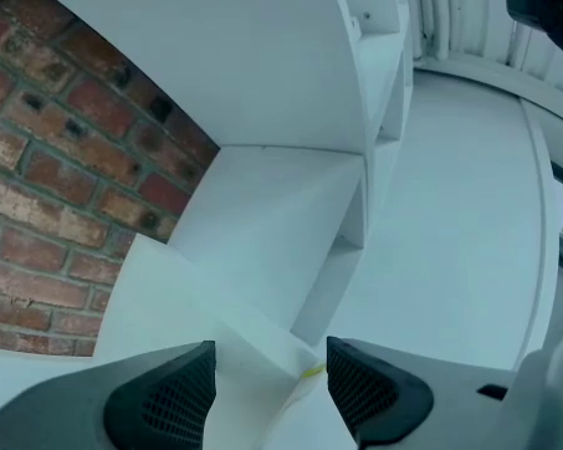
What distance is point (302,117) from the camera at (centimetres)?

Around 17.4 centimeters.

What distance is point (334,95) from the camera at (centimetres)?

Around 13.6 centimeters.

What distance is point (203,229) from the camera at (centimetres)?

Around 23.5 centimeters.

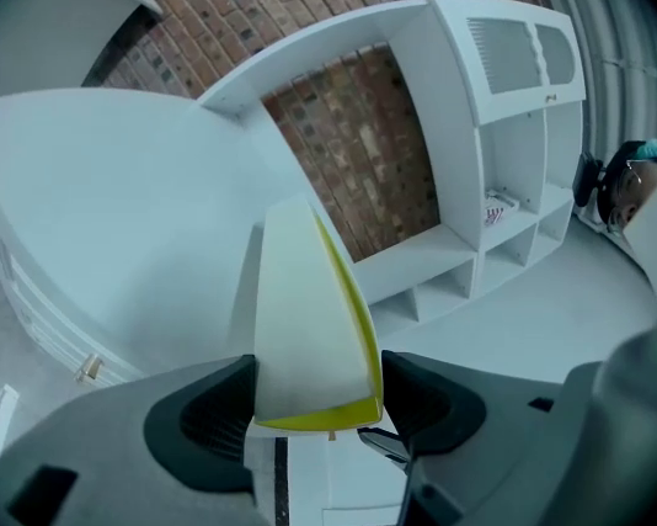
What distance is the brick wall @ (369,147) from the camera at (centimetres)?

Around 59.3 centimeters.

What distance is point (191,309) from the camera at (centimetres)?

Around 16.3 centimeters.

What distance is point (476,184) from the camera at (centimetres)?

Around 41.0 centimeters.

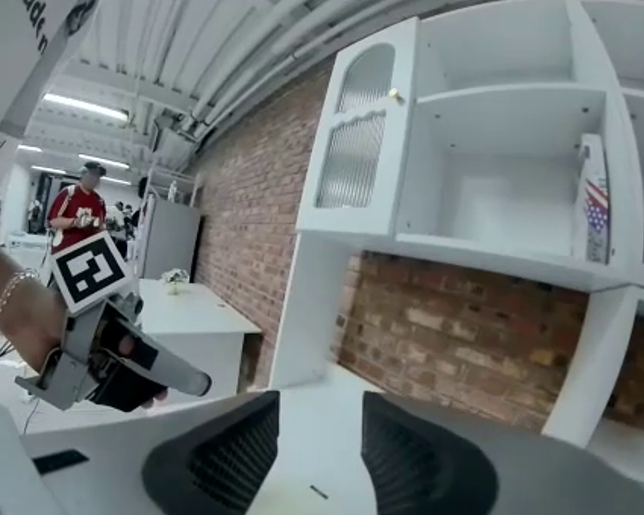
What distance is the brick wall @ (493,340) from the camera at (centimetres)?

Around 50.2 centimeters.

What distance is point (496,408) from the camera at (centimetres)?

Around 44.7 centimeters.

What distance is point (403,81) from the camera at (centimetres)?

Around 45.3 centimeters.

